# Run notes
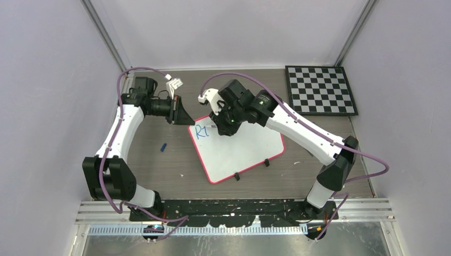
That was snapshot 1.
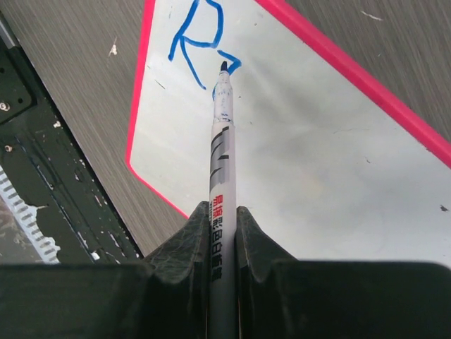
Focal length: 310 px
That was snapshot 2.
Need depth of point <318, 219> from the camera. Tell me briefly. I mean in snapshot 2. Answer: The camera sees point <318, 219> at a depth of 21.4 centimeters.
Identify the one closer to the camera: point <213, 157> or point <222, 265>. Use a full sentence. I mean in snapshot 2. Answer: Comparing how far point <213, 157> and point <222, 265> are from the camera, the nearer is point <222, 265>.
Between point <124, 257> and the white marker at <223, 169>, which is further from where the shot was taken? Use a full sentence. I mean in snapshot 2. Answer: Checking the white marker at <223, 169> against point <124, 257>, the farther from the camera turns out to be point <124, 257>.
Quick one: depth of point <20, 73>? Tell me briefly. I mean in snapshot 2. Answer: Point <20, 73> appears at a camera distance of 37.2 centimeters.
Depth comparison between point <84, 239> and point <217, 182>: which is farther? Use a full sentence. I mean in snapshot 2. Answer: Of the two, point <84, 239> and point <217, 182>, the farther is point <84, 239>.
